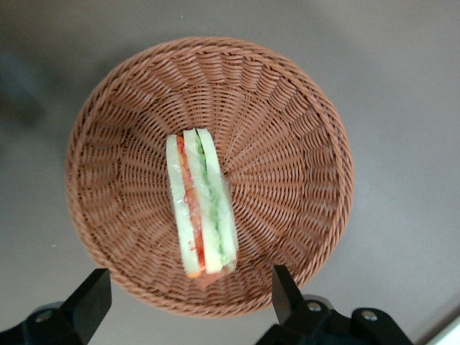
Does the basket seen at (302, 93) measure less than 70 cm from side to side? yes
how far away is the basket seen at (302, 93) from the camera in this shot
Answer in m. Seen from the camera, the basket seen at (302, 93) lies at a depth of 0.270 m.
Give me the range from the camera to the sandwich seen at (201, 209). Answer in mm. The camera is separated from the sandwich seen at (201, 209) by 252 mm.
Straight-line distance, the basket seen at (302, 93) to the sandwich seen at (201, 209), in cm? A straight line from the basket seen at (302, 93) to the sandwich seen at (201, 209) would be 14.7 cm long.
